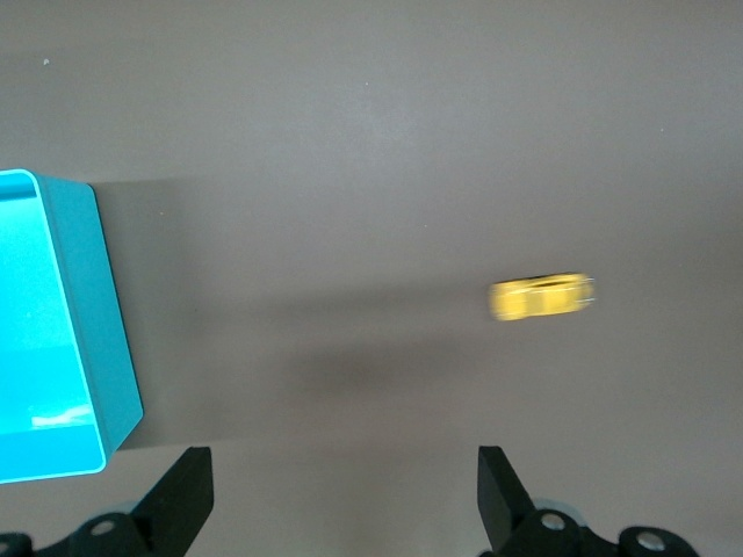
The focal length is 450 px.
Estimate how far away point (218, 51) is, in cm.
49.4
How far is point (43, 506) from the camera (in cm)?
60.9
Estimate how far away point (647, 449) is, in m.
0.590
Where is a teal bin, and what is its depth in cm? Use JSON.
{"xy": [71, 405], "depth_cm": 57.7}
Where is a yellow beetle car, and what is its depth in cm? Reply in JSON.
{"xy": [563, 293], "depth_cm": 53.8}
